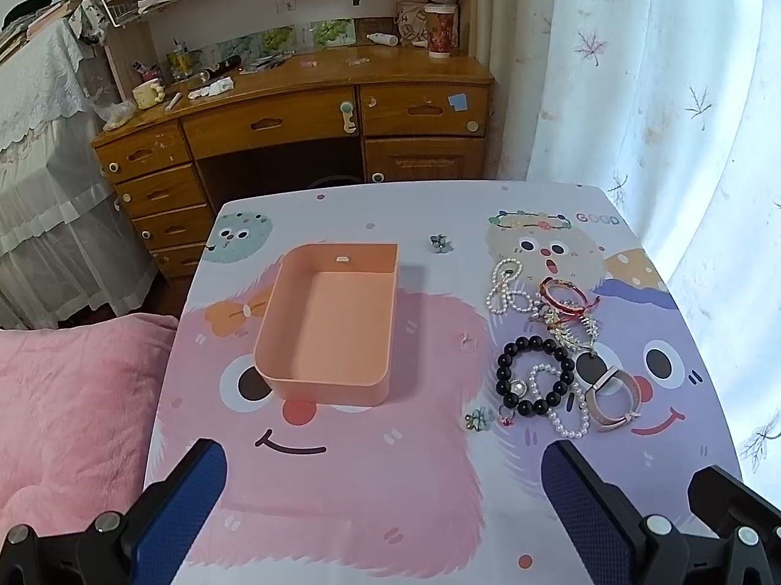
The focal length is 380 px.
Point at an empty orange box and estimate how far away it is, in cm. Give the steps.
Position in the image: (330, 323)
Opposite edges: (261, 322), (393, 326)
Apparent size = sqrt((393 - 261)**2 + (326 - 322)**2) = 132 px
Actual size ~ 13.9 cm
Depth = focal length * actual size / apparent size = 380 * 13.9 / 132 = 40.0 cm
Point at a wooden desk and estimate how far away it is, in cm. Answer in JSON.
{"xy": [290, 113], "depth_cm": 82.6}
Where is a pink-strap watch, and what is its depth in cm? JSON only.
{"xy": [616, 393], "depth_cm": 34.1}
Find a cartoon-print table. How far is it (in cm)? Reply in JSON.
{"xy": [382, 533], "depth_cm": 28.6}
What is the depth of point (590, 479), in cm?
8.2
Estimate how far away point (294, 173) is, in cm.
127.3
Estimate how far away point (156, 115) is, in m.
0.785
